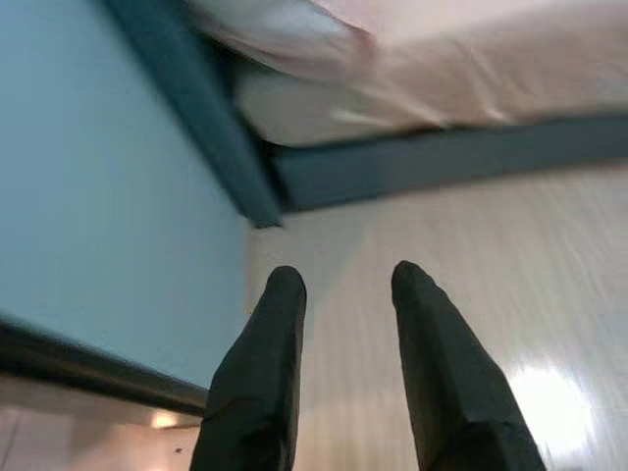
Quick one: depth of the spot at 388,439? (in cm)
70.1 centimetres.

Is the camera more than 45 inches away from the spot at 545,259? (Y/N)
N.

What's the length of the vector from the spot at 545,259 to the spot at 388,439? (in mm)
470 millimetres.

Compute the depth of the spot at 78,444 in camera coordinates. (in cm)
89.0 centimetres.

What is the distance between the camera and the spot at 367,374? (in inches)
30.2 inches.

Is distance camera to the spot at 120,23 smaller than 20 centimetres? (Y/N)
N.

